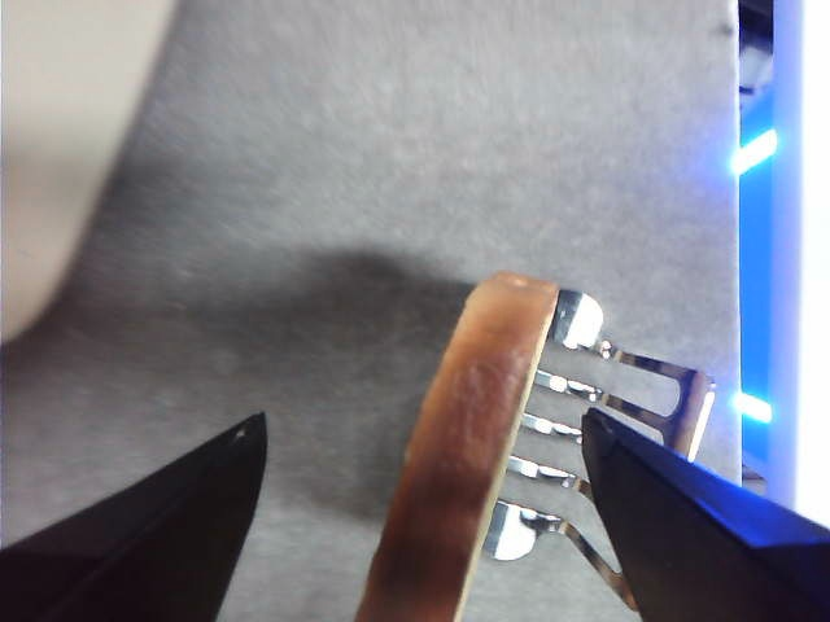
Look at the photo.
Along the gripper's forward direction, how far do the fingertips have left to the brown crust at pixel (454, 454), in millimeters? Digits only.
12
